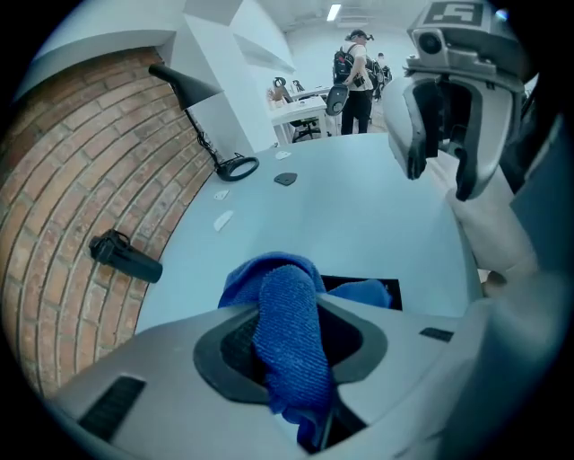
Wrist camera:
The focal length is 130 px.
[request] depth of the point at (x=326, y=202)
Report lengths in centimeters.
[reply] 28.9 cm
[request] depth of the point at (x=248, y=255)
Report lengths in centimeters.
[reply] 26.5 cm
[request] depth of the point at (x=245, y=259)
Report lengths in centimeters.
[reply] 26.3 cm
